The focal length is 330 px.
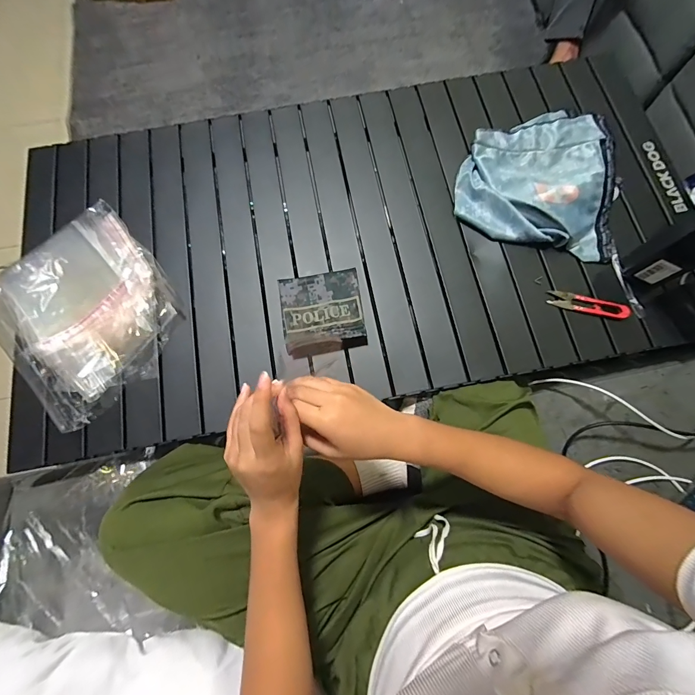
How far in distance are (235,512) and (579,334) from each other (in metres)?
0.557

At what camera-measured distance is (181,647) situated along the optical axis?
394 mm

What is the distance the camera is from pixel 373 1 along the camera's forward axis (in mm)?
1362

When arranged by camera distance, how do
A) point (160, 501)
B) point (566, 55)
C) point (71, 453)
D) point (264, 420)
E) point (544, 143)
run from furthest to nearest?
1. point (566, 55)
2. point (544, 143)
3. point (71, 453)
4. point (160, 501)
5. point (264, 420)

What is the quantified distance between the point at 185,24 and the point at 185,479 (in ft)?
5.662

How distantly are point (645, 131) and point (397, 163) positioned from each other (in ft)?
1.470

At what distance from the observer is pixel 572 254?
22.09 inches

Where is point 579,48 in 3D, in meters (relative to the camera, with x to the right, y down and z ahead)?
(0.758, -0.978, 1.094)

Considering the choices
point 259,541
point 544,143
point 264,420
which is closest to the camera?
point 264,420

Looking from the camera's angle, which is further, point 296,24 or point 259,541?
point 296,24

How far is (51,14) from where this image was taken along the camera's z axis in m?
1.404

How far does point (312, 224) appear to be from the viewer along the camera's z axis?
23.22 inches

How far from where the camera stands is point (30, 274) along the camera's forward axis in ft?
1.829

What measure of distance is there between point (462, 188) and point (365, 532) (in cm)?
57.0

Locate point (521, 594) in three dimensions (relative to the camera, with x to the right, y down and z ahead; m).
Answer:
(0.173, 0.245, 0.332)

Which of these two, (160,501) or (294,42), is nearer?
(160,501)

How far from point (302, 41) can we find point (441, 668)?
1.777 meters

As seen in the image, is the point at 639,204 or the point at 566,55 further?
the point at 566,55

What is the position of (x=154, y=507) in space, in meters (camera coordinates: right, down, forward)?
(-0.214, 0.177, 0.371)

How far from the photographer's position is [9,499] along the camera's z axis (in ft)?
1.731

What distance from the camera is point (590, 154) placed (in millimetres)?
571

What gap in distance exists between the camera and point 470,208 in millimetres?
580

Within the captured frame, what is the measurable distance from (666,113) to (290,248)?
110.5cm
